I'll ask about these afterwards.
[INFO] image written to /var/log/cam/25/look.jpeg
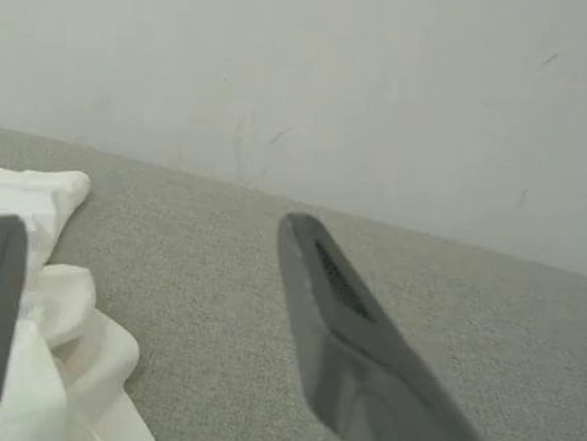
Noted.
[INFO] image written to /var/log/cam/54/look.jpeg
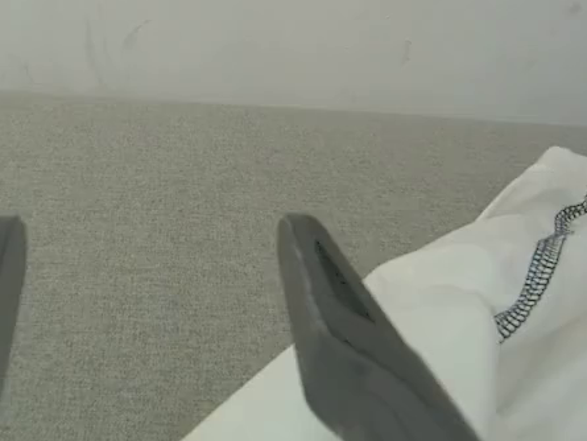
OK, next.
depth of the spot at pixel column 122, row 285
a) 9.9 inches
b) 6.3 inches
a) 9.9 inches

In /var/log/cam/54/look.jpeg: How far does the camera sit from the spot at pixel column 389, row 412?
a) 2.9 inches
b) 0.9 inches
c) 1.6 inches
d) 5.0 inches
a) 2.9 inches

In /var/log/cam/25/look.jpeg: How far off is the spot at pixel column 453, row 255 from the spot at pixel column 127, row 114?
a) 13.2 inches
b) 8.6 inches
a) 13.2 inches

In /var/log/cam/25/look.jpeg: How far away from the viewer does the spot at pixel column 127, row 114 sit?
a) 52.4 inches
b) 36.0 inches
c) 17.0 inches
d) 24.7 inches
d) 24.7 inches

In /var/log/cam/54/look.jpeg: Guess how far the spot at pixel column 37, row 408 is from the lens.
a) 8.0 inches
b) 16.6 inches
a) 8.0 inches

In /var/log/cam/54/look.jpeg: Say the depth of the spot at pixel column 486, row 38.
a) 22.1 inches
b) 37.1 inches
a) 22.1 inches

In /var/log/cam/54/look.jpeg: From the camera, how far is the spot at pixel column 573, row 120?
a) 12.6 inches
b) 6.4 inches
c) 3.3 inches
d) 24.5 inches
d) 24.5 inches

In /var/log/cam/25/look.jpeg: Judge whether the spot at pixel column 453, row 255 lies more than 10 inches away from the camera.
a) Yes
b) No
a) Yes

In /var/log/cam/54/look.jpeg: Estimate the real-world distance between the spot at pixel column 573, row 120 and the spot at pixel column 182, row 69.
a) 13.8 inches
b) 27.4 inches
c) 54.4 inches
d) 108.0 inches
a) 13.8 inches

